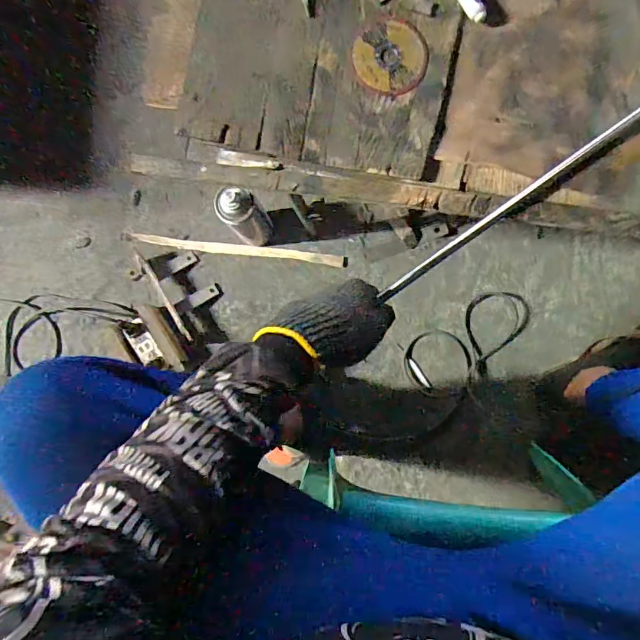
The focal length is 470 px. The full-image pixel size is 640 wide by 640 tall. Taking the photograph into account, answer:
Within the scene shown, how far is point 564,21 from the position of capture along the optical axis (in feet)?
1.45

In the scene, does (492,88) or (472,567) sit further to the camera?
(492,88)

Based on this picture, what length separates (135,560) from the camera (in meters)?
0.27

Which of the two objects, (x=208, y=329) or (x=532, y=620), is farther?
(x=208, y=329)

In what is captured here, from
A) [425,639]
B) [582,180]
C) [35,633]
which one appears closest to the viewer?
[35,633]

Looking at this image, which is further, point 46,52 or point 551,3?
point 46,52

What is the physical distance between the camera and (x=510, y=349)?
808 millimetres

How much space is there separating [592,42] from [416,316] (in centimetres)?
46.4

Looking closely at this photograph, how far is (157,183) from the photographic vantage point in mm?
847

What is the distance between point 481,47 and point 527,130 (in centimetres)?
8.9

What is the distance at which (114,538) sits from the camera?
27.2 centimetres

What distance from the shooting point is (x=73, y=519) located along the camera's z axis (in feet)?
0.90

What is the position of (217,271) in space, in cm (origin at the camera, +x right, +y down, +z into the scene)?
(-18.5, -8.8, 85.0)

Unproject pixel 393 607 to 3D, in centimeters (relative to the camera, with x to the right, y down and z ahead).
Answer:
(5.0, 19.6, 32.2)

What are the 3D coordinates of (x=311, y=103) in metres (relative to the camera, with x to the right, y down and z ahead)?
(-0.008, -0.203, 0.442)

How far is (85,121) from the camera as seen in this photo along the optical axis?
2.598ft

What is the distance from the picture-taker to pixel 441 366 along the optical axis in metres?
0.82

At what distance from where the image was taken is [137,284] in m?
0.88

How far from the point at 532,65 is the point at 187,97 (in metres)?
0.32

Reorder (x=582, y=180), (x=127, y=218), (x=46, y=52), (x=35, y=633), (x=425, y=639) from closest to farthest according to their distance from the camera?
1. (x=35, y=633)
2. (x=425, y=639)
3. (x=582, y=180)
4. (x=46, y=52)
5. (x=127, y=218)

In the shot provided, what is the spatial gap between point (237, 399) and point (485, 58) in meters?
0.39

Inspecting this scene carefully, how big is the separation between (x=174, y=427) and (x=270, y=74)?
1.073 feet

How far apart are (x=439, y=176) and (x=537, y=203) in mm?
96
